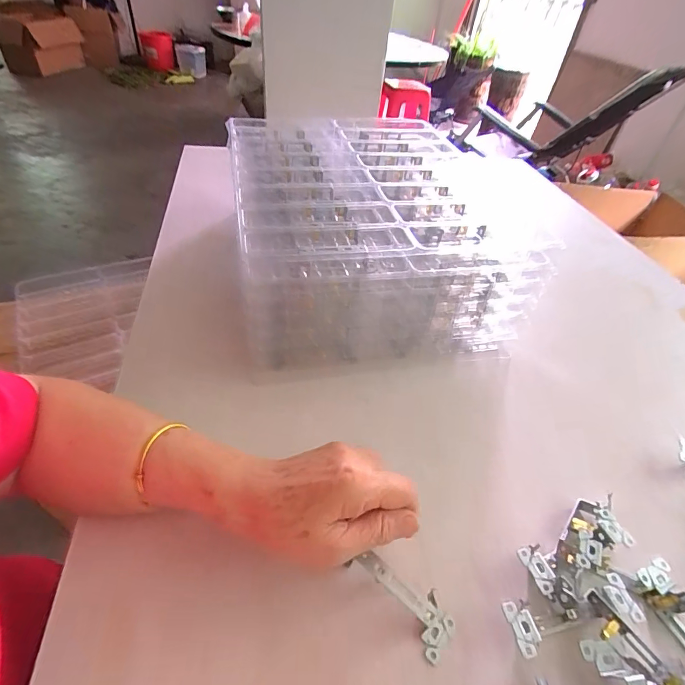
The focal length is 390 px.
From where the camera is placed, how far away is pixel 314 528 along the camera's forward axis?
0.850 ft

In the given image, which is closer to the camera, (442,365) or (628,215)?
(442,365)

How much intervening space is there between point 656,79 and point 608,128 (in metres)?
0.461

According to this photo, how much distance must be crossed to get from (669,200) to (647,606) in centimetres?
253.7

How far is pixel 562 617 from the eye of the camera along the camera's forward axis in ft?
1.014

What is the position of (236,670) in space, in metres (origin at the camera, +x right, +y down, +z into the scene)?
(-0.074, 0.229, 0.273)

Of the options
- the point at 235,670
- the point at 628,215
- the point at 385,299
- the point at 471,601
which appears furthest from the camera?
the point at 628,215

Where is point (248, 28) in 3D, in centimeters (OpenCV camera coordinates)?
(-51.3, -170.8, 213.0)

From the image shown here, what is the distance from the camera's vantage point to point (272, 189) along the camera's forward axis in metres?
0.485

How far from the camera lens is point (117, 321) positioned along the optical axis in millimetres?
829

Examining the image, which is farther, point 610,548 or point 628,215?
point 628,215

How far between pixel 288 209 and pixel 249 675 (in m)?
0.438

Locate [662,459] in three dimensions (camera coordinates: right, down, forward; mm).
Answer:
(352, 130, 431)

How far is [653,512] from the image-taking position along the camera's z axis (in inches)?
15.09

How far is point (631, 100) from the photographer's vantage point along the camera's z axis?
6.453 feet

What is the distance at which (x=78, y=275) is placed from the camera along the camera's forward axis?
3.035 feet

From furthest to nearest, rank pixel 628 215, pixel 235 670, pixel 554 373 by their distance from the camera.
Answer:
1. pixel 628 215
2. pixel 554 373
3. pixel 235 670

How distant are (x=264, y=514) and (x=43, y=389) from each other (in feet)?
0.731

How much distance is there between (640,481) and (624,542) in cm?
10.2

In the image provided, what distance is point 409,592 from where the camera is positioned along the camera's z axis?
0.292 meters

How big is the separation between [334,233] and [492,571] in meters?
0.357

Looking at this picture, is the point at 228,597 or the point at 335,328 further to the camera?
the point at 335,328

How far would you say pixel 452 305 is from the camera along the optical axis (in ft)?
1.534
